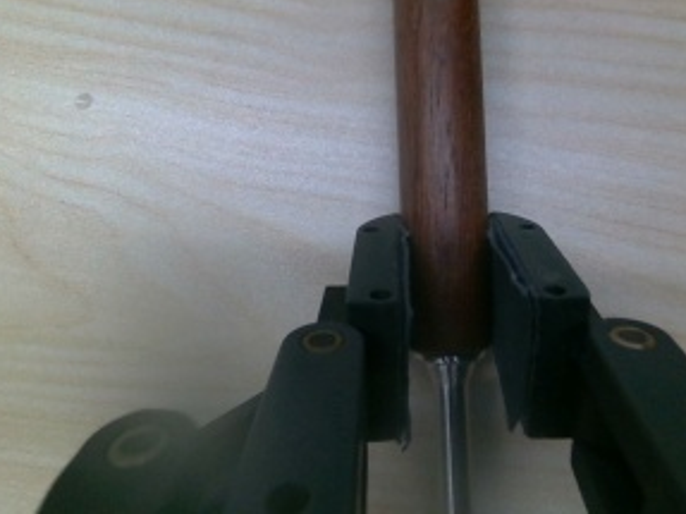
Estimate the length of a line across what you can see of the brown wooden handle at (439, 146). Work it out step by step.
Actual span: about 1.4 cm
Edge pixels: (400, 148), (484, 145)
Span in pixels = sqrt((484 - 400)^2 + (148 - 145)^2) = 84 px
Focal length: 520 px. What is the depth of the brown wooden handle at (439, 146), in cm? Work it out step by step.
Depth = focal length * actual span / span in pixels = 520 * 1.4 / 84 = 8.7 cm
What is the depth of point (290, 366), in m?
0.063
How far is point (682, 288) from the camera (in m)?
0.109
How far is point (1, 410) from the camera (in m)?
0.110
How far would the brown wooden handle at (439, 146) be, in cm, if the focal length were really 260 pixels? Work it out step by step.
Depth = focal length * actual span / span in pixels = 260 * 1.4 / 84 = 4.3 cm
